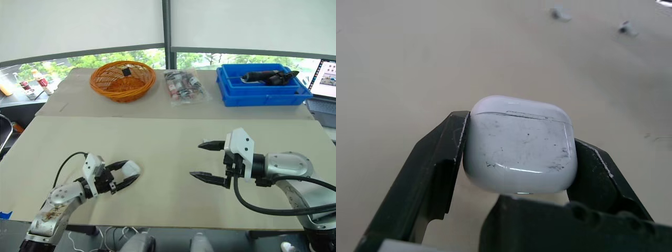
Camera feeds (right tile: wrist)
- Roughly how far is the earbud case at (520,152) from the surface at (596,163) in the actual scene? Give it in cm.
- About 2.8 cm.
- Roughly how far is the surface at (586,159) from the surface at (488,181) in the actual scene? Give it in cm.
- About 4.0 cm.
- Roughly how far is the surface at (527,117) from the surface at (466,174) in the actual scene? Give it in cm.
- About 3.4 cm.
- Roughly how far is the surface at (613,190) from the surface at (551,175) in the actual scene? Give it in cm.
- About 2.1 cm.
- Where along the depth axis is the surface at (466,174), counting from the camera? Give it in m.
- About 0.082 m.
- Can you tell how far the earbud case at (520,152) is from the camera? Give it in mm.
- About 80 mm.
